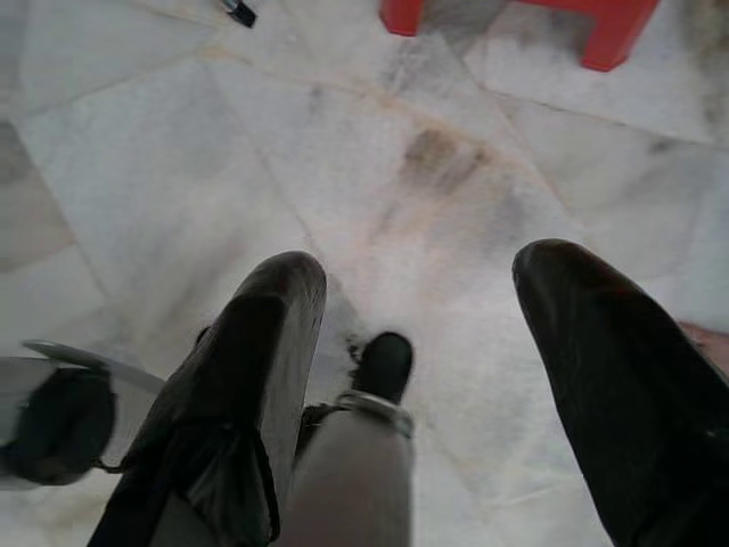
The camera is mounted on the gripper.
Q: Say the depth of the spot at pixel (195, 352).
A: 8.0 centimetres
Q: how far is it the spot at pixel (529, 163) to the spot at pixel (510, 215)
A: 7.7 centimetres
Q: Estimate the distance between the camera and the spot at pixel (147, 114).
A: 71.4 centimetres
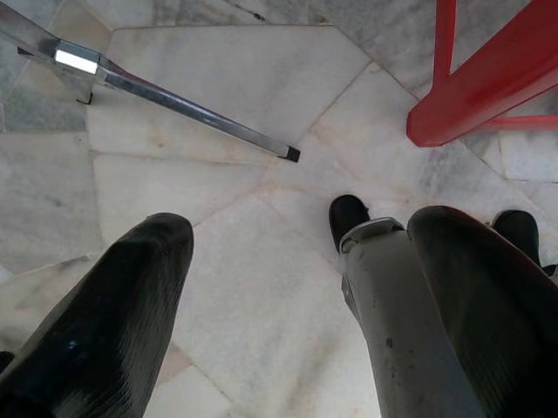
Q: Say the depth of the spot at pixel (153, 147).
A: 65.0 centimetres
Q: how far is it the spot at pixel (141, 144) to the spot at pixel (153, 147)
A: 2.2 centimetres
Q: Estimate the distance between the camera and the spot at pixel (316, 398).
A: 65.1 centimetres
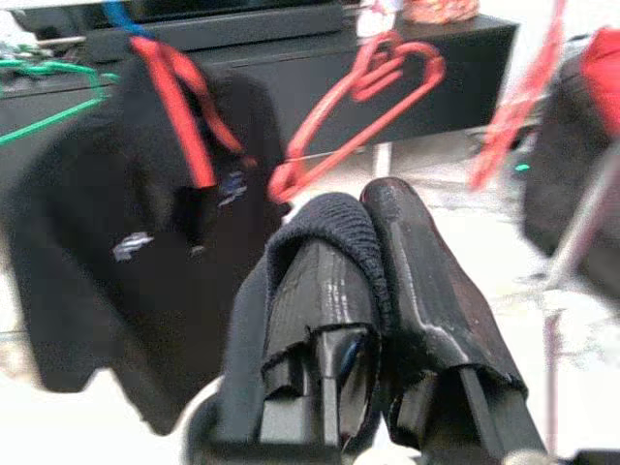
Q: Say the depth of the spot at pixel (5, 95).
A: 95.7 centimetres
Q: how far is it the spot at pixel (5, 95) to the spot at pixel (41, 42)
A: 29.1 centimetres
Q: Estimate the distance between the camera and the spot at pixel (34, 39).
A: 115.1 centimetres
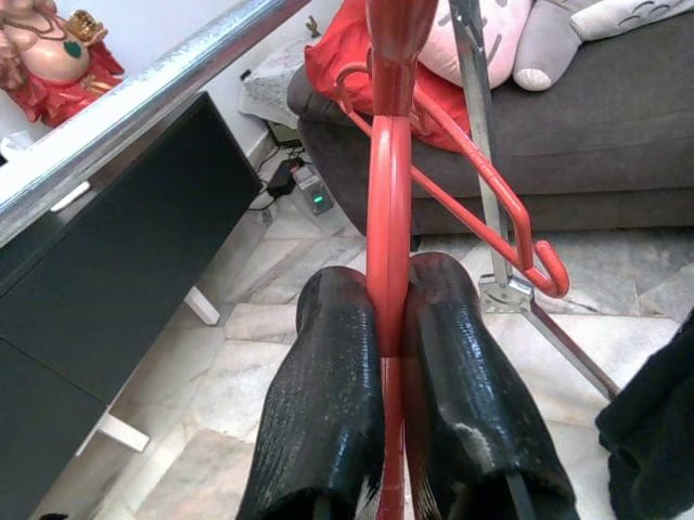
Q: Say the depth of the spot at pixel (39, 187).
A: 16.8 centimetres
Q: how far is it the spot at pixel (273, 301) to the spot at pixel (337, 365)
A: 126.7 centimetres
Q: Estimate the distance between the camera and the spot at pixel (601, 161).
A: 80.9 centimetres
